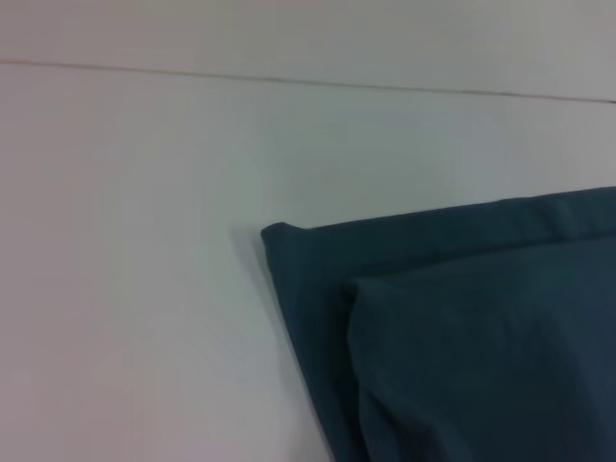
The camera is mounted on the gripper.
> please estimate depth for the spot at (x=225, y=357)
roughly 24.7 cm
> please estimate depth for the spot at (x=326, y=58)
roughly 38.4 cm
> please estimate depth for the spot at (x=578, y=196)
roughly 37.6 cm
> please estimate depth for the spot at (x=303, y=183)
roughly 31.4 cm
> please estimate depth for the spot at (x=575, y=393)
roughly 28.0 cm
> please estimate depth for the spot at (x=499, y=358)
roughly 27.9 cm
